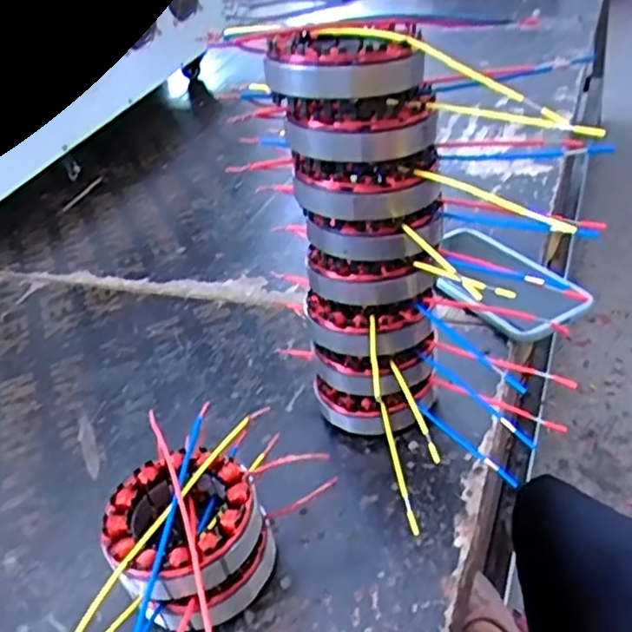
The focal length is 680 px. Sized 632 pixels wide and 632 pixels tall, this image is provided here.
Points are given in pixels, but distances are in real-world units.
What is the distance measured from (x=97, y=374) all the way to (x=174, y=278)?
153 millimetres

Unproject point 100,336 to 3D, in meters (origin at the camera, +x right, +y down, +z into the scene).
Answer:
(-0.204, 0.019, 0.639)

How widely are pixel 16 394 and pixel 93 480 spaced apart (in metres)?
0.15

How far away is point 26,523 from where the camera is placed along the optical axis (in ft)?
1.54

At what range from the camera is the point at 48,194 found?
947 mm

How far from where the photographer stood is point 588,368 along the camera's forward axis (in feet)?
4.05

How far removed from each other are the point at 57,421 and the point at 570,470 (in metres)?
0.81

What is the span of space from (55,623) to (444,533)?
0.24 meters

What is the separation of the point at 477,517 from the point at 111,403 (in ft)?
1.02

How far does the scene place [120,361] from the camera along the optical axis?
60.4 centimetres

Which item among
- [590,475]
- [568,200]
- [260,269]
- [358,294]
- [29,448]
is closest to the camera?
[358,294]

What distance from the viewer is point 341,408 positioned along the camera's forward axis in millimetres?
475

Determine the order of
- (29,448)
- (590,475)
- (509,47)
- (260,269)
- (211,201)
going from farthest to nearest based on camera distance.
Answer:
(509,47) > (590,475) > (211,201) > (260,269) > (29,448)

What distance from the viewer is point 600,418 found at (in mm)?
1127

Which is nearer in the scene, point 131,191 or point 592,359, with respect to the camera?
point 131,191

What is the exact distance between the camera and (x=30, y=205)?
922mm

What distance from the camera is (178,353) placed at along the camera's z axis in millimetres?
597

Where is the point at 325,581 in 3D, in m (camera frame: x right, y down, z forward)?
(0.006, 0.156, 0.397)

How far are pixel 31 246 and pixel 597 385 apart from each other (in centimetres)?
93.3

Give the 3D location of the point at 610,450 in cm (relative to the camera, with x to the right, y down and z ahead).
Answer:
(47.1, 21.6, 108.1)

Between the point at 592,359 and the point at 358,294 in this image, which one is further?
the point at 592,359

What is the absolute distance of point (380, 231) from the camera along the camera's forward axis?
399mm

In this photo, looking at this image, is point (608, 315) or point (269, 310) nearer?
point (269, 310)
